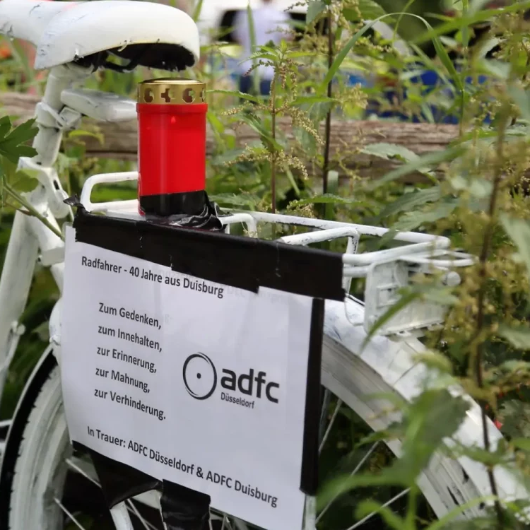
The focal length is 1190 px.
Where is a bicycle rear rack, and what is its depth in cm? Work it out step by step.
Pixel: (355, 263)
Endpoints: (87, 181), (457, 283)
Size in the image = √((457 − 87)² + (283 − 181)²) = 384 px
Actual size ≈ 34.3 cm
Distance from the camera = focal length × actual size / size in the image = 1190 × 34.3 / 384 = 106.3 cm
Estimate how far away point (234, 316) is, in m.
1.103
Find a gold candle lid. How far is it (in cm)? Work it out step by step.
Pixel: (171, 92)
Endpoints: (137, 92), (203, 92)
Size in the image = 203 − 137 = 66 px
Actual size ≈ 6.4 cm
Distance from the camera = focal length × actual size / size in the image = 1190 × 6.4 / 66 = 115.4 cm
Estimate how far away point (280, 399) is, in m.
1.080
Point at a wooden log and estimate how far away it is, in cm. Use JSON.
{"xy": [244, 136], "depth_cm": 180.3}
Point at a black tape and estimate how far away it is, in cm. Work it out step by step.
Pixel: (219, 256)
Endpoints: (74, 225), (341, 281)
Size in the image = √((341 − 74)² + (281 − 225)²) = 273 px
Actual size ≈ 25.2 cm
Distance from the camera = focal length × actual size / size in the image = 1190 × 25.2 / 273 = 109.8 cm
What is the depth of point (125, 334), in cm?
120.8
